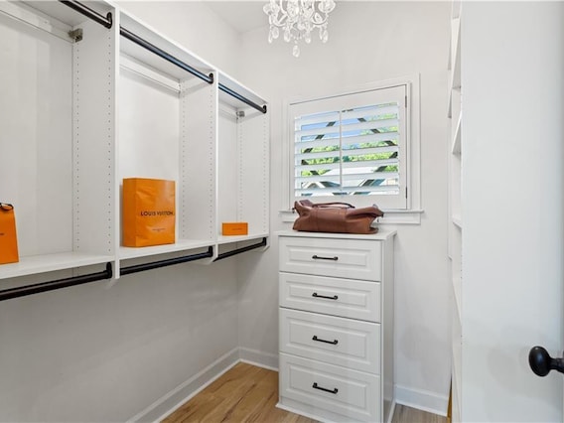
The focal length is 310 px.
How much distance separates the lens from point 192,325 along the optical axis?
209cm

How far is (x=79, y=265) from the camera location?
111cm

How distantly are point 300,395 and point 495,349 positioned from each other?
5.01ft

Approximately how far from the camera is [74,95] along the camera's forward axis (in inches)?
53.4

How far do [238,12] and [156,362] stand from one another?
2.50m

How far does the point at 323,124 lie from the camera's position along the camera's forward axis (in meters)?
2.26

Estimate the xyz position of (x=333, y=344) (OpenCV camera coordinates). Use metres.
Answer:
(0.30, 0.77, 1.80)

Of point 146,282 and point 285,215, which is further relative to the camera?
point 285,215

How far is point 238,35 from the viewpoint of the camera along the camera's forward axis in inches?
102

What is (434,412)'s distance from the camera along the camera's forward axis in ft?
6.36

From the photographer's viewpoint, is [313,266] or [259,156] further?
[259,156]

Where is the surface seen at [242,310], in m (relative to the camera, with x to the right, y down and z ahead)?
(-0.33, 0.82, 2.58)

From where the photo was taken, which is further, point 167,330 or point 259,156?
point 259,156

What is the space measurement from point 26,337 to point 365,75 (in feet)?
7.67

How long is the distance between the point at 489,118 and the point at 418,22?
1.71 metres

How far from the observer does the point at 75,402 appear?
54.9 inches

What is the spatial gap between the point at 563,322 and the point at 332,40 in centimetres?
220

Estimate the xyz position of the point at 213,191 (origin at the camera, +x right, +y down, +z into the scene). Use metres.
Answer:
(-0.41, -0.12, 1.85)

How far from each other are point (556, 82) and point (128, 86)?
1.76 m

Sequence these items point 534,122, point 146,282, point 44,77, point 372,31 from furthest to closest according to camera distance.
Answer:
point 372,31
point 146,282
point 44,77
point 534,122

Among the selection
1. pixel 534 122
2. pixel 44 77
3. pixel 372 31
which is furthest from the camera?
pixel 372 31

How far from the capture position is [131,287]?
167cm

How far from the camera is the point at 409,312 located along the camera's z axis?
2027 mm
